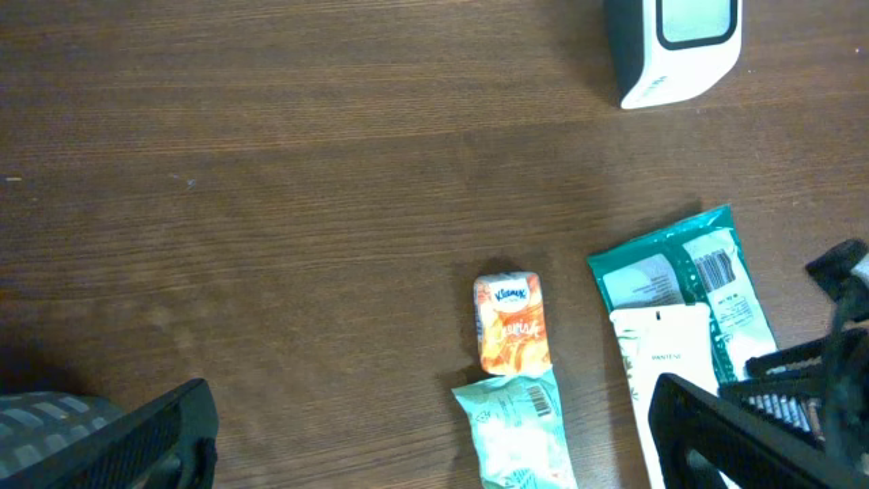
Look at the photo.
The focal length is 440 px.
<question>Which way, and how far, should the hand shift sideways to be centered on the pale green plastic packet near (680, 265)?</question>
<answer>right 21.5 cm</answer>
<question>Relative to the gripper, is the barcode near (713, 264) on the left? Answer yes or no.</question>
<answer>no</answer>
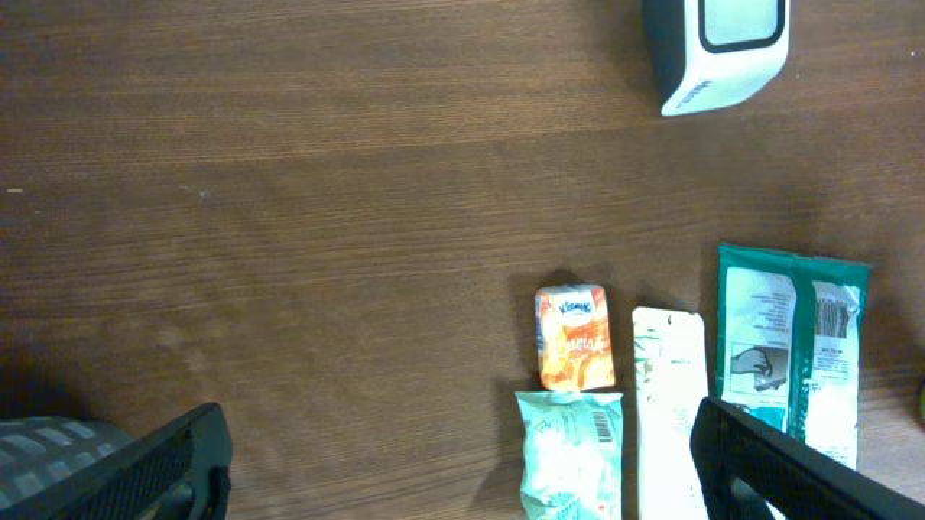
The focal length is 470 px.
<question>Which way, and how far, should the hand shift sideways to be centered on the pale green plastic packet near (573, 421)?</question>
<answer>right 8.0 cm</answer>
<question>Relative to the gripper, is the barcode near (833, 315) on the left? Answer yes or no.</question>
<answer>no</answer>
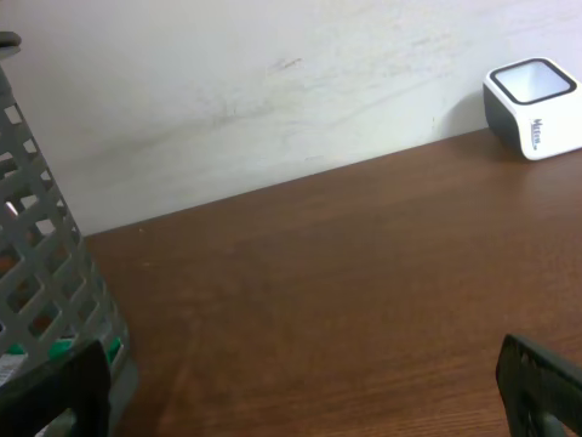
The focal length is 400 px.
<question>Which way, and how far, should the hand shift sideways to be centered on the grey basket near (15, 299)?</question>
<answer>left 17.7 cm</answer>
